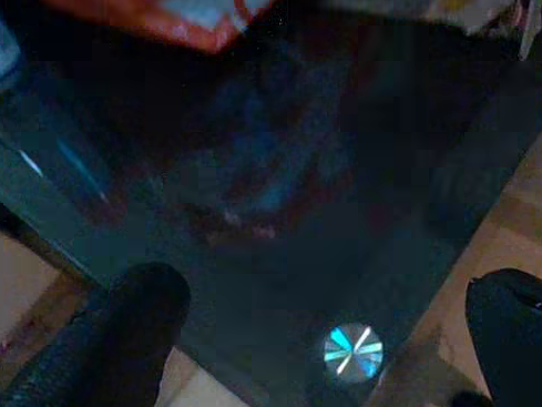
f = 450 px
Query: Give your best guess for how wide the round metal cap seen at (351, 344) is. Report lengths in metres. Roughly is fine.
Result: about 0.03 m
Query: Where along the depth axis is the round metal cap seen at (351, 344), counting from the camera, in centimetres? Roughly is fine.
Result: about 22 cm
